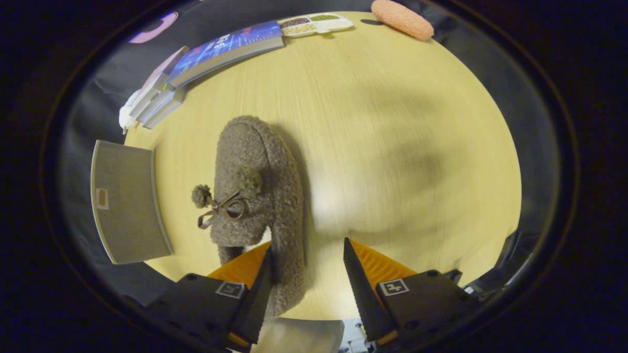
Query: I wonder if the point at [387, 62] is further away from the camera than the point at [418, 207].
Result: yes
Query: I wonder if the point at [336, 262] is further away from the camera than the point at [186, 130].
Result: no
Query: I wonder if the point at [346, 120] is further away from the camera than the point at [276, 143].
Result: yes
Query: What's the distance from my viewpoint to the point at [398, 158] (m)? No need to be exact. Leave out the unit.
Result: 0.18
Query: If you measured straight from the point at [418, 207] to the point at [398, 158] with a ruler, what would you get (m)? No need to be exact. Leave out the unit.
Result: 0.07
